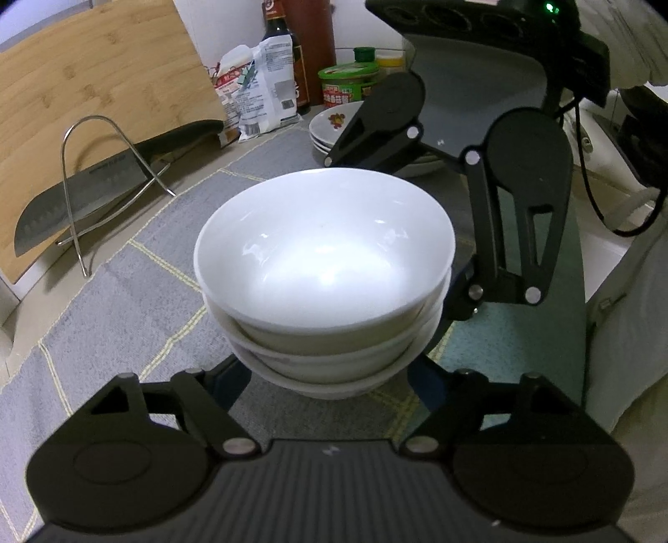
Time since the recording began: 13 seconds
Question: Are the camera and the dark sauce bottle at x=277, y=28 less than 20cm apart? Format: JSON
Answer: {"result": false}

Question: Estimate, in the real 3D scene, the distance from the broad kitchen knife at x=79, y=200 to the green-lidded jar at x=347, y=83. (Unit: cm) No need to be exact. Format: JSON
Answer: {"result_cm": 40}

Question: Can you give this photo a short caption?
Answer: Gripper at a stack of white bowls

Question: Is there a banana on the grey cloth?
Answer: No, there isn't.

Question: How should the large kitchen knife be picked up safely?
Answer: Hold it by its handle and keep clear of the blade's edge.

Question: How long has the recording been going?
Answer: 13 seconds

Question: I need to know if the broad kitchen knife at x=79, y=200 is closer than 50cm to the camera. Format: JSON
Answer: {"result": true}

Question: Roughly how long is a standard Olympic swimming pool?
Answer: An Olympic swimming pool is 50 metres long.

